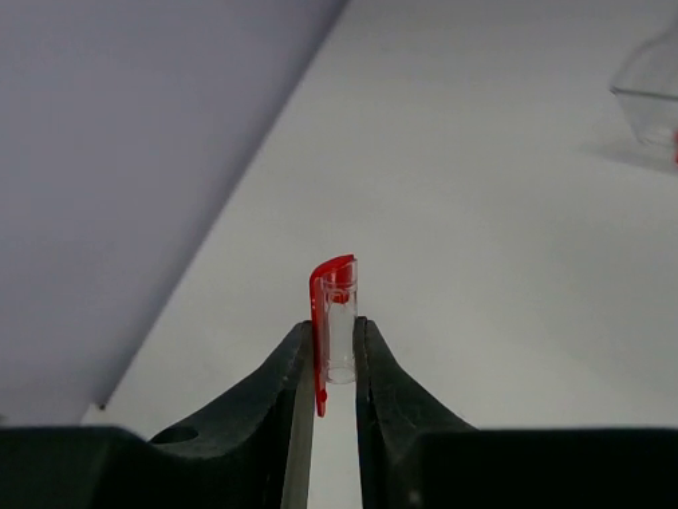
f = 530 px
Looking at this photo, what's the depth of the red cap at (332, 307)?
=> ~5.5 inches
Looking at this photo, what's the depth of point (374, 101)?
=> ~23.0 inches
Looking at this photo, what's the depth of point (630, 383)?
=> ~12.2 inches
Looking at this photo, what's the depth of point (390, 418)?
=> ~3.2 inches
Looking at this photo, what's the depth of point (343, 494)?
=> ~15.8 inches
Looking at this photo, what's the depth of point (416, 79)?
=> ~21.9 inches
Relative to point (311, 354), how far back does point (383, 241) sit?
=> ~14.2 inches
